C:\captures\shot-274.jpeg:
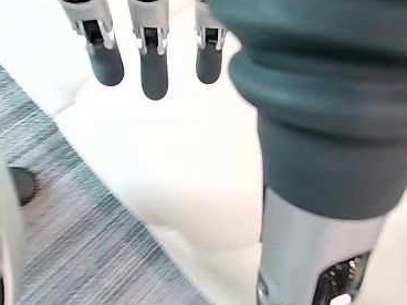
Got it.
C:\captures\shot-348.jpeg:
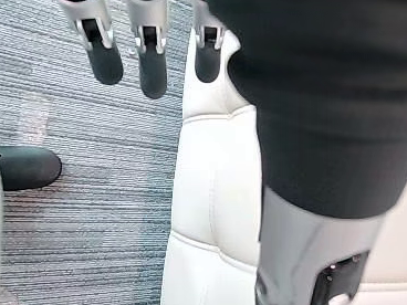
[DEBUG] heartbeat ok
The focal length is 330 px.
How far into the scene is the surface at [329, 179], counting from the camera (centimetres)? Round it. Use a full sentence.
The distance from the camera to the surface at [329, 179] comes out to 6 centimetres.
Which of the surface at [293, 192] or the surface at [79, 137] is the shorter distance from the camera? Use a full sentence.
Of the surface at [293, 192] and the surface at [79, 137], nearest the camera position is the surface at [293, 192].
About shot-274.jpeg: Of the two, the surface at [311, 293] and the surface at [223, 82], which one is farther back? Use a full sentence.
Out of the surface at [311, 293] and the surface at [223, 82], the one further from the camera is the surface at [223, 82].
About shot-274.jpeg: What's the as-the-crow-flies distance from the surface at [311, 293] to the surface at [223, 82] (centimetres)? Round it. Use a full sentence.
The distance separating the surface at [311, 293] and the surface at [223, 82] is roughly 18 centimetres.
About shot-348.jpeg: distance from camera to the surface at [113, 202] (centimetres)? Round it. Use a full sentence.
The picture puts the surface at [113, 202] at a depth of 59 centimetres.
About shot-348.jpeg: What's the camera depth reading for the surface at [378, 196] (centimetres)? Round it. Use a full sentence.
The camera is separated from the surface at [378, 196] by 6 centimetres.
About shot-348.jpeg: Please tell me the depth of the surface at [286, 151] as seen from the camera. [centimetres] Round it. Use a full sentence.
The z-distance from the camera to the surface at [286, 151] is 6 centimetres.
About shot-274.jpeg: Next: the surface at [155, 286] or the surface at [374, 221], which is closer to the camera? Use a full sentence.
When the surface at [155, 286] and the surface at [374, 221] are compared by distance to the camera, the closer is the surface at [374, 221].
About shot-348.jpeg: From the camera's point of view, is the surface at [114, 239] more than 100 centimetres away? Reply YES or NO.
NO.
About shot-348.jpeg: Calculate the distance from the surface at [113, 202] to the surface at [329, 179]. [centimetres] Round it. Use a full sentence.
The vector from the surface at [113, 202] to the surface at [329, 179] has a length of 56 centimetres.
